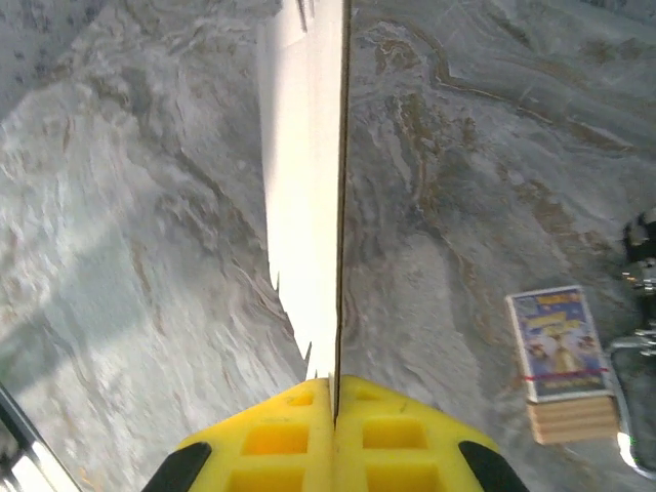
- point (404, 301) distance from lens: 381 mm
- point (624, 149) distance from lens: 374 mm
- point (454, 115) distance from lens: 420 mm
- point (269, 14) distance from lens: 510 mm
- point (262, 283) distance from lens: 416 mm
- point (593, 189) distance from lens: 371 mm
- distance point (624, 420) to point (262, 283): 332 mm
